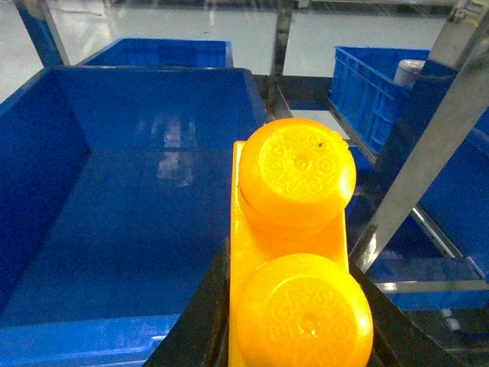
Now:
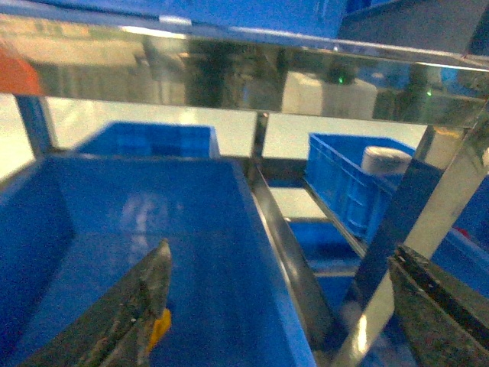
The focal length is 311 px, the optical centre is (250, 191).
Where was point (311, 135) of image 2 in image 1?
[337, 48]
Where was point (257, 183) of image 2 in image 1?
[277, 105]
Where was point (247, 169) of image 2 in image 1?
[267, 90]
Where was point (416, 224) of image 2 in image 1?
[442, 107]
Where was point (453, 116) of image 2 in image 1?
out of view
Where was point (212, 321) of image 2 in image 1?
[223, 231]
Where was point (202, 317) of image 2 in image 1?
[213, 228]
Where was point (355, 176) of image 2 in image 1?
[383, 89]
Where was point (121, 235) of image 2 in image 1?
[136, 152]
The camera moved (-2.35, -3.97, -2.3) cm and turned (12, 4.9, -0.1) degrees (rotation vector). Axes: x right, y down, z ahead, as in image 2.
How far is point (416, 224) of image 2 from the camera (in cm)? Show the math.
Same point in image 1: (442, 107)
Lens distortion: small
With the camera's turn undone = (442, 107) rotated by (-12, -4.9, 0.1) degrees = (402, 177)
Parallax in y = 177 - 224 = -47 px
Pixels from centre = 177 - 191 = -14 px
Depth = (focal length * move down - pixels from centre * move ahead) / parallax = (311 * (-3.97) - (-14) * (-2.3)) / (-47) = (-1234.67 - 32.2) / (-47) = -1266.87 / (-47) = 27.0 cm
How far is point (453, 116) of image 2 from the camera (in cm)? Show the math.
Same point in image 1: out of view, so can't triangulate
Depth by eye: about 20.5 cm
